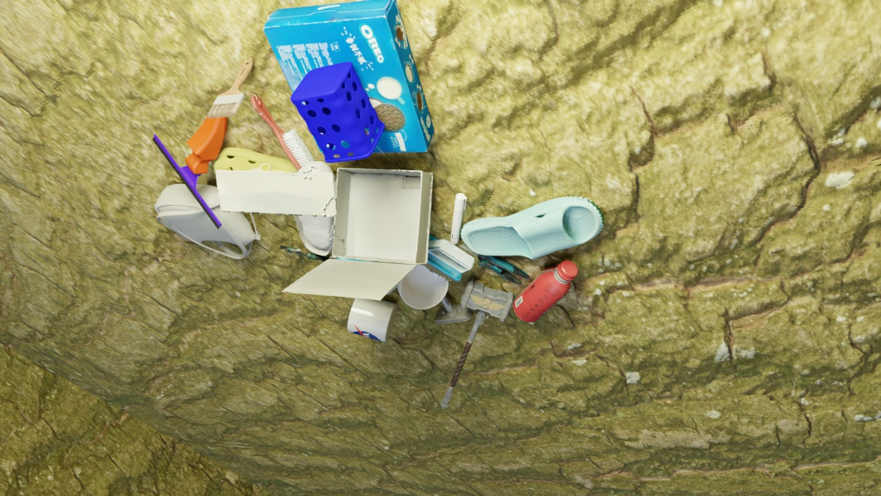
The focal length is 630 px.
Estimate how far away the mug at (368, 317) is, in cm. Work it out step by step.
Edge pixels: (350, 310), (390, 323)
True size across the view ≈ 9.8 cm
Apparent size = √((390 − 350)² + (323 − 310)²) = 42 px
Depth = focal length × true size ÷ apparent size = 630 × 9.8 ÷ 42 = 147.0 cm
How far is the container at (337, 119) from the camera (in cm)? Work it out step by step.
Edge pixels: (313, 69), (362, 159)
True size across the view ≈ 14.8 cm
Apparent size = √((362 − 313)² + (159 − 69)²) = 102 px
Depth = focal length × true size ÷ apparent size = 630 × 14.8 ÷ 102 = 91.4 cm
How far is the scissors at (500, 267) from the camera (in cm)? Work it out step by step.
Edge pixels: (480, 254), (524, 278)
True size across the view ≈ 9.9 cm
Apparent size = √((524 − 480)² + (278 − 254)²) = 50 px
Depth = focal length × true size ÷ apparent size = 630 × 9.9 ÷ 50 = 124.7 cm
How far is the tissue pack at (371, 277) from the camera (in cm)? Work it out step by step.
Edge pixels: (327, 269), (406, 274)
True size across the view ≈ 16.5 cm
Apparent size = √((406 − 327)² + (274 − 269)²) = 79 px
Depth = focal length × true size ÷ apparent size = 630 × 16.5 ÷ 79 = 131.6 cm
